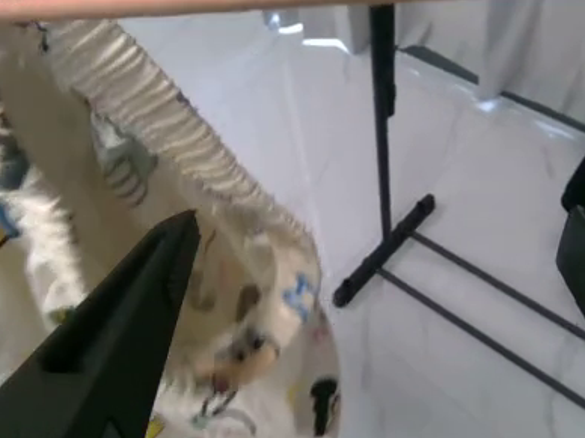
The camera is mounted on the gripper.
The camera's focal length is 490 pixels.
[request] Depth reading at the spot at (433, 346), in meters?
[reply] 1.08
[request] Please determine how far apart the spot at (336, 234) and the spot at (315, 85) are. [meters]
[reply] 0.65
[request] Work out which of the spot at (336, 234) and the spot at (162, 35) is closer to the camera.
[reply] spot at (336, 234)
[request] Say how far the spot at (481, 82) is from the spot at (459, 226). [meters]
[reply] 0.53
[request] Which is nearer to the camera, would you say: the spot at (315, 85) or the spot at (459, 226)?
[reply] spot at (459, 226)
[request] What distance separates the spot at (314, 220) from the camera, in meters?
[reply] 1.36
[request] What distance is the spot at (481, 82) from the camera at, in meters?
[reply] 1.49
